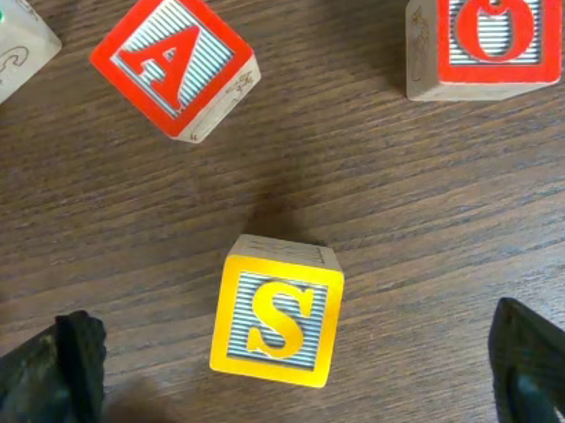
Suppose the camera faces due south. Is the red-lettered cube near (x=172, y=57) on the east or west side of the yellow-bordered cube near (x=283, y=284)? east
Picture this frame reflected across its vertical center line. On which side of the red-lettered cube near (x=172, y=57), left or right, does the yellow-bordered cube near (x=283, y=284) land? left
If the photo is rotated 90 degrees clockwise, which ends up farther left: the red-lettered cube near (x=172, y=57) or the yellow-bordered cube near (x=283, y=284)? the yellow-bordered cube
